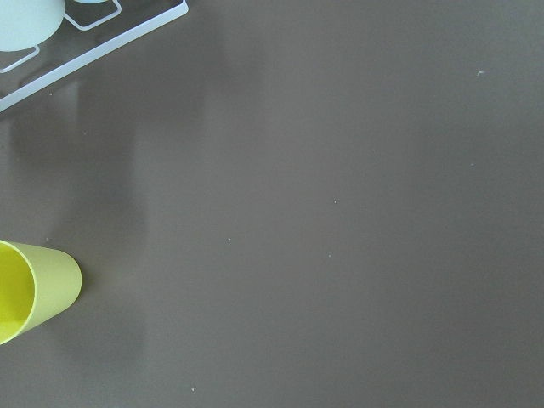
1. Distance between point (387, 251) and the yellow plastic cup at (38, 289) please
I'd say 27.5 centimetres.
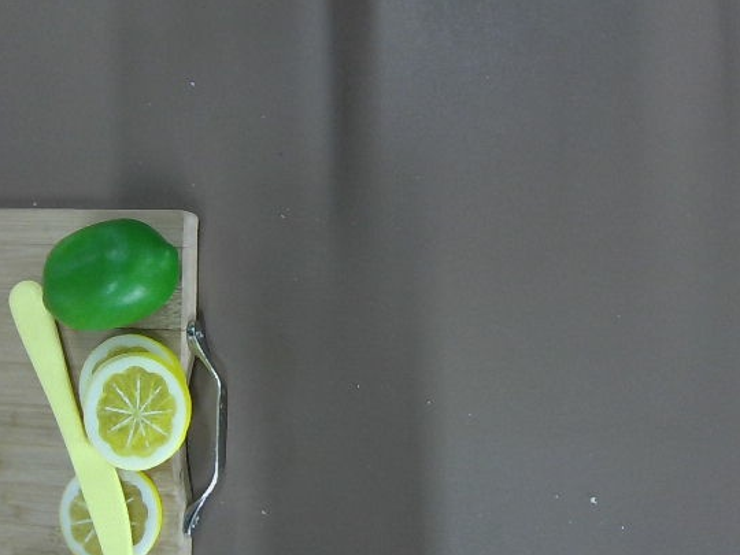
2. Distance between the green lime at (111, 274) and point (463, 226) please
I'd say 17.6 centimetres.
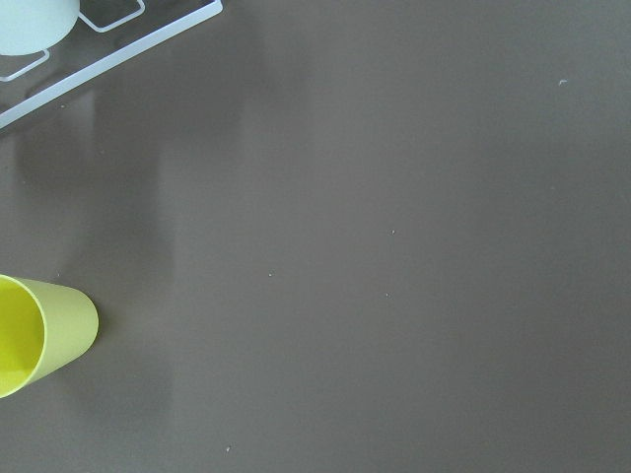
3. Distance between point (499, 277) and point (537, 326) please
I'd say 4.6 centimetres.
